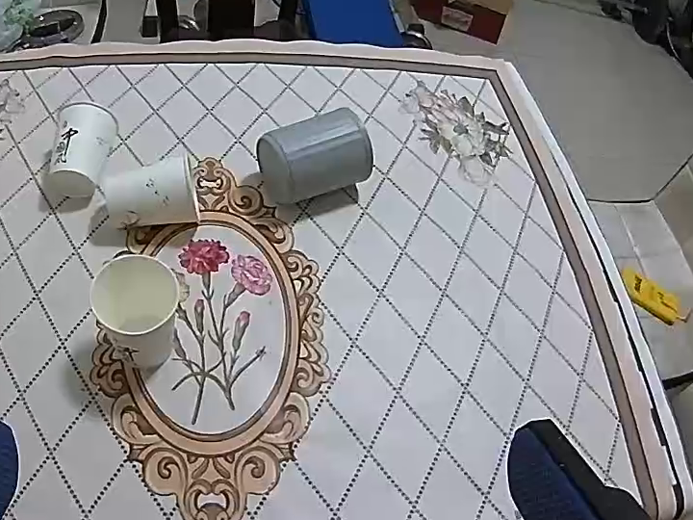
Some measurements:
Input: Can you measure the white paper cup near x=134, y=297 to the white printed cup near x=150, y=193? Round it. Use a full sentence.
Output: The segment joining the white paper cup near x=134, y=297 and the white printed cup near x=150, y=193 has a length of 5 inches.
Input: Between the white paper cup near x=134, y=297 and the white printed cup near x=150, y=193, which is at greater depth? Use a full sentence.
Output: Of the white paper cup near x=134, y=297 and the white printed cup near x=150, y=193, the one with the larger depth is the white printed cup.
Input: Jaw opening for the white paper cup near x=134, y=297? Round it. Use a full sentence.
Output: A gripper closing on the white paper cup near x=134, y=297 needs an opening of about 3 inches.
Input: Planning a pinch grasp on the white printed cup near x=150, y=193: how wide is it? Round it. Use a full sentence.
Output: The estimated width of the white printed cup near x=150, y=193 is 2 inches.
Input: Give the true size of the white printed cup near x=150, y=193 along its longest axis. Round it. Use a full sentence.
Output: Based on the photo, the length of the white printed cup near x=150, y=193 is estimated at 4 inches.
